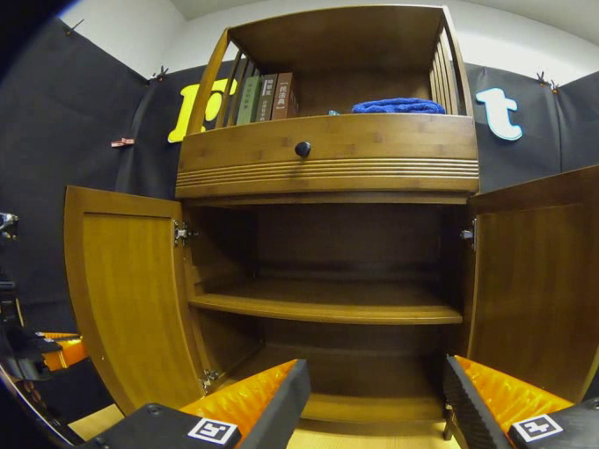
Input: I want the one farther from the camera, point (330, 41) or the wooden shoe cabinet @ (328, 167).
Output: From the camera's viewpoint, the farther of point (330, 41) and the wooden shoe cabinet @ (328, 167) is point (330, 41).
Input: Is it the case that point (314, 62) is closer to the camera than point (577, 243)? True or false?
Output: False.
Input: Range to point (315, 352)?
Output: Relative to the camera, point (315, 352) sits at a depth of 50.2 cm.
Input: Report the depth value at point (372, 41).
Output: Point (372, 41) appears at a camera distance of 36.6 cm.
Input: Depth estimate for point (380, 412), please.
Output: Measured from the camera, point (380, 412) is 29.4 cm away.
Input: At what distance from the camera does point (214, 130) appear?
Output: The estimated depth of point (214, 130) from the camera is 28.9 cm.
